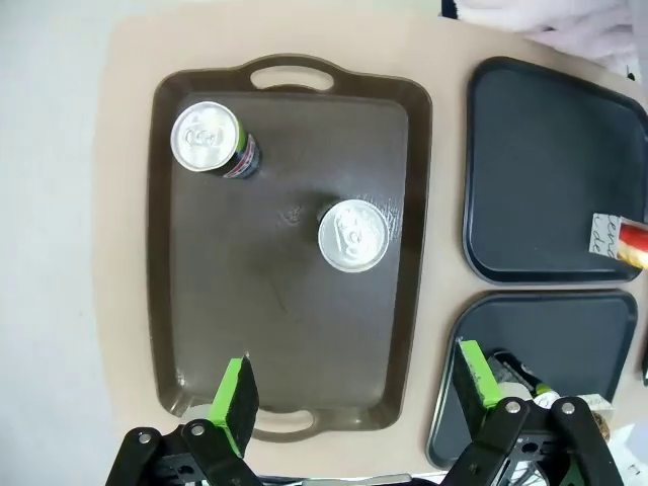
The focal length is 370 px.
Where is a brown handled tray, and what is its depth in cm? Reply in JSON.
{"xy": [241, 282], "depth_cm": 38.6}
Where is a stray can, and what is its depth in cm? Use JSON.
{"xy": [210, 141], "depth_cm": 24.8}
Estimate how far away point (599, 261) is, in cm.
39.8
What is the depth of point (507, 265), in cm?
39.4
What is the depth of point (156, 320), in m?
0.37
